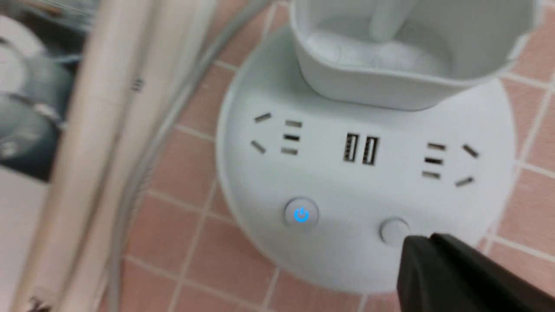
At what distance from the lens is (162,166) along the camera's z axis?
214 millimetres

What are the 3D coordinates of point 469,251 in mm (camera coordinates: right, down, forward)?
(52, 25, 107)

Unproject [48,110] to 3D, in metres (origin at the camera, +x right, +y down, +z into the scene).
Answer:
(-0.105, -0.023, 0.181)

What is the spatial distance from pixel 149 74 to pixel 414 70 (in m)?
0.132

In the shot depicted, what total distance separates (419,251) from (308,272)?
3.40 inches

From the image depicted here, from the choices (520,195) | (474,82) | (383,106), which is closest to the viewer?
(474,82)

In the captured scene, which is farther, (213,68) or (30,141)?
(213,68)

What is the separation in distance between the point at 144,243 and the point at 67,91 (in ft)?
0.290

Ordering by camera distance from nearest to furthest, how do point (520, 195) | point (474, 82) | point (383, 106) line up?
1. point (474, 82)
2. point (383, 106)
3. point (520, 195)

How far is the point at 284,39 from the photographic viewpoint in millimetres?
179

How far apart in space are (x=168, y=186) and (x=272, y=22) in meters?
0.104

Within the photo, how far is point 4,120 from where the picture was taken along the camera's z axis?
18.2 cm

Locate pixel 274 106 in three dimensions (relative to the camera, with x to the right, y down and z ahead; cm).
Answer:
(-0.1, -2.4, 17.8)

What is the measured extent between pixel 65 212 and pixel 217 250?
3.06 inches

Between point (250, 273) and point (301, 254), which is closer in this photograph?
point (301, 254)

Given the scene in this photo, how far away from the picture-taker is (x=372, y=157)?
176 mm

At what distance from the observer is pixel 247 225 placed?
0.185 m

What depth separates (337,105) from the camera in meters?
0.176

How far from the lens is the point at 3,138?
0.600ft

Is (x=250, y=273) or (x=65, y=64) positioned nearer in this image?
(x=65, y=64)

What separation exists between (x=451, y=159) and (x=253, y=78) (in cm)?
9.5

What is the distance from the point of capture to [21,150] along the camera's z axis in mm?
183

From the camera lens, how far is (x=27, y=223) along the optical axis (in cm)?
18.6
